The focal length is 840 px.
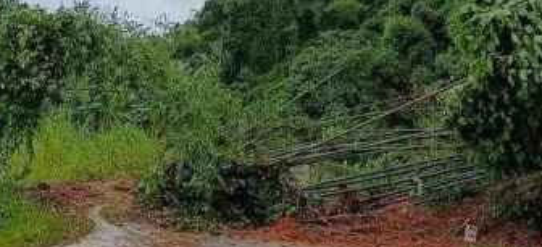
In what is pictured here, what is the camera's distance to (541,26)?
811 cm

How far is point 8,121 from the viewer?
1147 cm

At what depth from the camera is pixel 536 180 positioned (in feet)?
32.4

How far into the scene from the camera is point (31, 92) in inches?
451

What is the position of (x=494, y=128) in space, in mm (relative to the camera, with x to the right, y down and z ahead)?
(2361, 52, 8757)

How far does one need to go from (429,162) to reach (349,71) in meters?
11.2

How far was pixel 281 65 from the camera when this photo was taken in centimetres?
3162

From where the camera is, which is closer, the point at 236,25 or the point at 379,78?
the point at 379,78

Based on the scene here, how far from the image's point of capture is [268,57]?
33.5 m

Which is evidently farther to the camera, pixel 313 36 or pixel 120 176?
pixel 313 36

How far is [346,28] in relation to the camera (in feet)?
106

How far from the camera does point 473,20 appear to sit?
26.4ft

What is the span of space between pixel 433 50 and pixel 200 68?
40.7 feet

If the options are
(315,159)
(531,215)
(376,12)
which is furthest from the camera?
(376,12)

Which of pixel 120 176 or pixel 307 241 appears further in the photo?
pixel 120 176

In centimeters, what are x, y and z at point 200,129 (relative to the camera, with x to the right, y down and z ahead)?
(-102, 9, 1241)

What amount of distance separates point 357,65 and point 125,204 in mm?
12052

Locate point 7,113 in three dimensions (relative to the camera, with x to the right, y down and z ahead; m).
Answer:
(-3.48, -0.13, 11.46)

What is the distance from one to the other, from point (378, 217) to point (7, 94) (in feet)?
18.8

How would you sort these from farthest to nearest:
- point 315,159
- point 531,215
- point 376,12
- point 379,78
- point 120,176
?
point 376,12, point 379,78, point 120,176, point 315,159, point 531,215

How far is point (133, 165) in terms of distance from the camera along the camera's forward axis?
18355 mm

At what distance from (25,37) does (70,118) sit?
836 centimetres

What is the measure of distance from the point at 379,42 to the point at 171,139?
14866 mm
